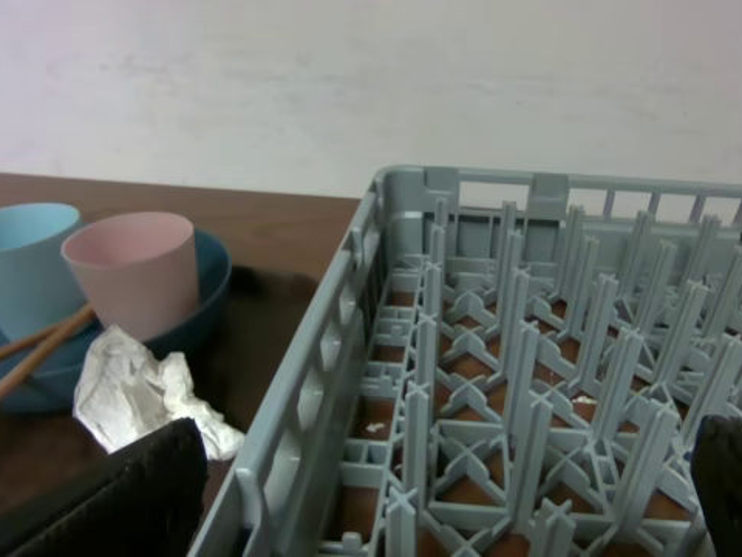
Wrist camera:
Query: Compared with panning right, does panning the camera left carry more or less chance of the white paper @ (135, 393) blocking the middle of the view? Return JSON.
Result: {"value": "more"}
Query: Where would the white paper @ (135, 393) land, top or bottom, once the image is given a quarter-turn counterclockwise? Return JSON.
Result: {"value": "bottom"}
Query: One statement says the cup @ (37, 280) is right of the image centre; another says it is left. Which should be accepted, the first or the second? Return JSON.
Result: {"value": "the second"}
